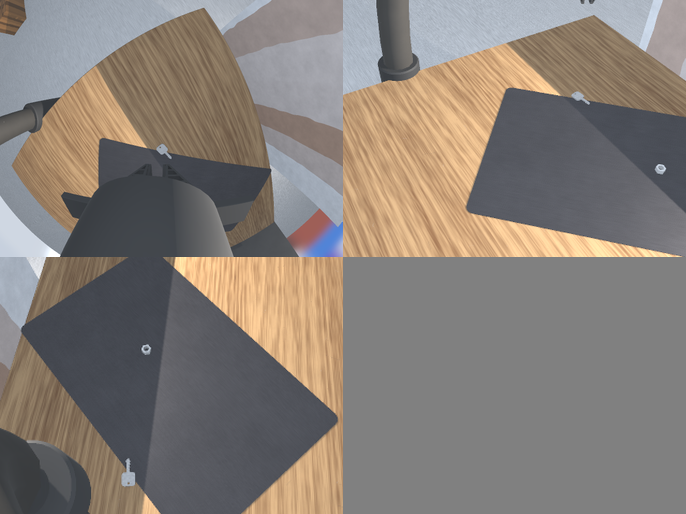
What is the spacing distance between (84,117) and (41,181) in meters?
0.359

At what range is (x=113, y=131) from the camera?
314mm

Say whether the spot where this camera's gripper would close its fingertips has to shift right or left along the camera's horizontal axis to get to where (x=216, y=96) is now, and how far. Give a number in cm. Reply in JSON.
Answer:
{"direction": "right", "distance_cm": 11.5}

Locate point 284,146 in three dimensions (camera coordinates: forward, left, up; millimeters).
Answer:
(607, -629, -103)

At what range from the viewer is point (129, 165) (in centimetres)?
34.0

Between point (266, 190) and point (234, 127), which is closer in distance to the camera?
point (234, 127)

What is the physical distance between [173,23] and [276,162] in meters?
0.998

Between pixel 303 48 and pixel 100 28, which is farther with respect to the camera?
pixel 100 28

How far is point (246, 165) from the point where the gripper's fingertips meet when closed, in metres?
0.340

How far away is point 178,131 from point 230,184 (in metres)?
0.239

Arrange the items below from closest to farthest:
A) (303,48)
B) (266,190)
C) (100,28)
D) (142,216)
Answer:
(142,216)
(303,48)
(266,190)
(100,28)

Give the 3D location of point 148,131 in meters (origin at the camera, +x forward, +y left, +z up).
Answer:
(0.320, 0.053, -0.007)

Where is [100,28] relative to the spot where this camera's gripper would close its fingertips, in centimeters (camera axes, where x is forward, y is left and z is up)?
(68.3, 53.4, 81.8)

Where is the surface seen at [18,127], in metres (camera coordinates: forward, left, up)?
(0.204, 0.376, 0.003)

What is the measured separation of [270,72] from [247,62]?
0.160m

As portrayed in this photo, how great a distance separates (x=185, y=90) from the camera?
0.982ft

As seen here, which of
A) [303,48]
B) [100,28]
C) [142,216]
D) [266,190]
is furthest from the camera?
[100,28]

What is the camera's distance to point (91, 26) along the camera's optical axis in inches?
31.46

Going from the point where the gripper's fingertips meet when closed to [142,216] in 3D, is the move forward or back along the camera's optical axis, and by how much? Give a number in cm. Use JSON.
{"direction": "back", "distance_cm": 9.3}

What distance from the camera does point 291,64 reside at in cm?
33.0

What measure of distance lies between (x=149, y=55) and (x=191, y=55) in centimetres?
9.1

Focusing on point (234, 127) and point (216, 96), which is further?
point (234, 127)

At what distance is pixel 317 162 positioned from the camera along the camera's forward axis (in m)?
0.362

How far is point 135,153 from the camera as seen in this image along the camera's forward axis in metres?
0.332

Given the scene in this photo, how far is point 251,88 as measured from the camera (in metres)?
0.688

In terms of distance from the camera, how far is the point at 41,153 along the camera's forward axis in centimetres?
31.6

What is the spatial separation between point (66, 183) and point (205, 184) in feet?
1.451
